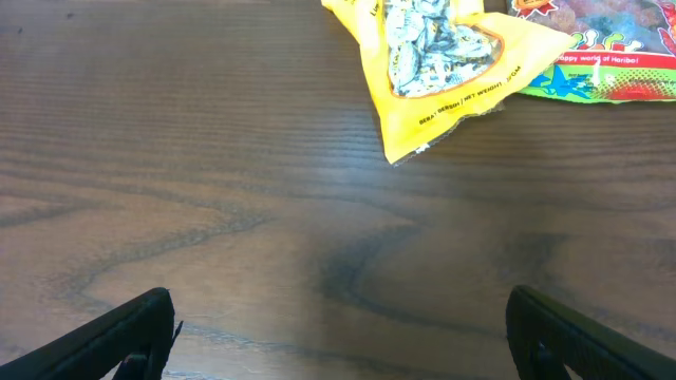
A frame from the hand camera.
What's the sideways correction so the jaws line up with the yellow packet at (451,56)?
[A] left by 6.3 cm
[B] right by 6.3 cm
[B] right by 6.3 cm

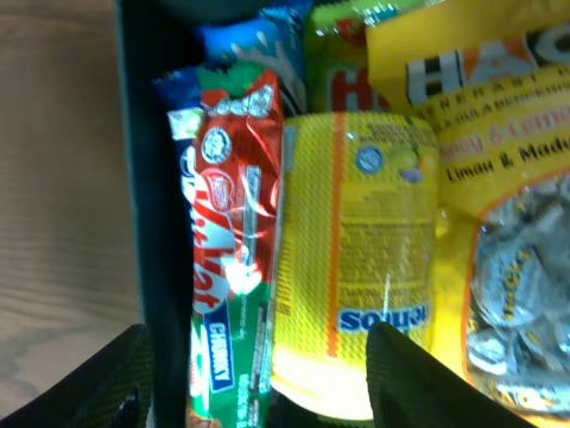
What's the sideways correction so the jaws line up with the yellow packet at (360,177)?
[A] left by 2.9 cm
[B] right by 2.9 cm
[B] right by 2.9 cm

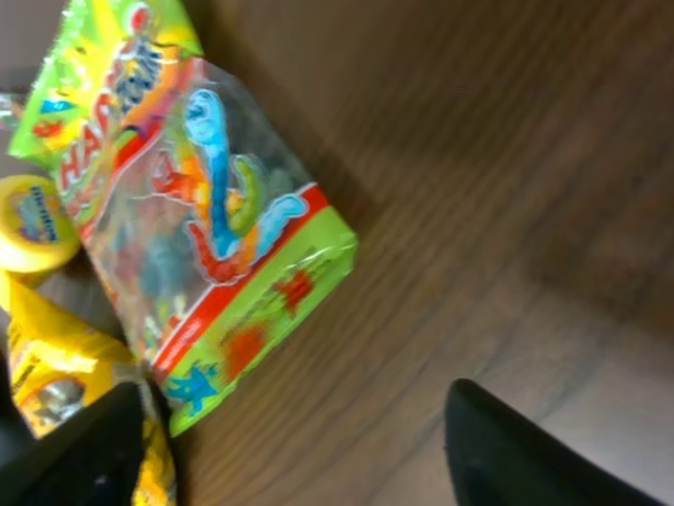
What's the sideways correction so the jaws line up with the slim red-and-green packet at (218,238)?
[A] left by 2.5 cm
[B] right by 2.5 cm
[A] left by 2.5 cm

